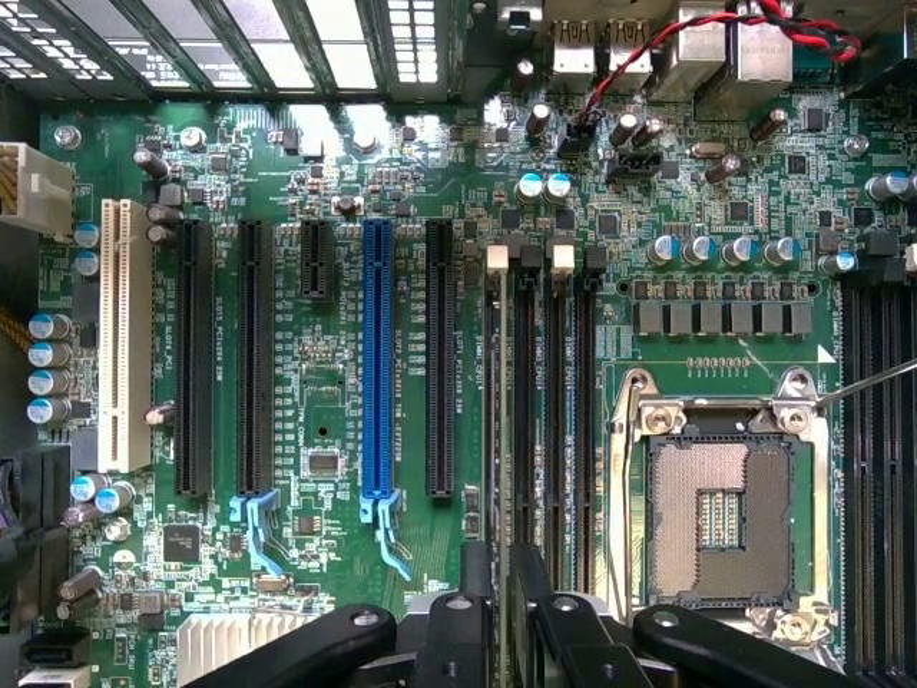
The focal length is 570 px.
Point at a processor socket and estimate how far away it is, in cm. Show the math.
Location: (715, 516)
Endpoints: (718, 607), (721, 436)
Size in the image = sqrt((721 - 718)^2 + (607 - 436)^2) = 171 px
True size ≈ 5.8 cm
Distance from the camera = focal length * true size / size in the image = 570 * 5.8 / 171 = 19.3 cm
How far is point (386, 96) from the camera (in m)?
0.191
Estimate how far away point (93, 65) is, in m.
0.168
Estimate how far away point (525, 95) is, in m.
0.194
